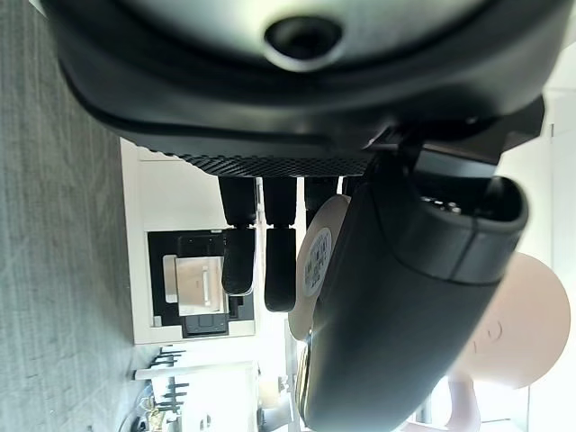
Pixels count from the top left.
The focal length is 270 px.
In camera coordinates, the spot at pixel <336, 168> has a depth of eight centimetres.
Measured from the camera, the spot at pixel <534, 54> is four centimetres away.
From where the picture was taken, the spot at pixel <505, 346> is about fifteen centimetres away.
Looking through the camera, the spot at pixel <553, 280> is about fifteen centimetres away.
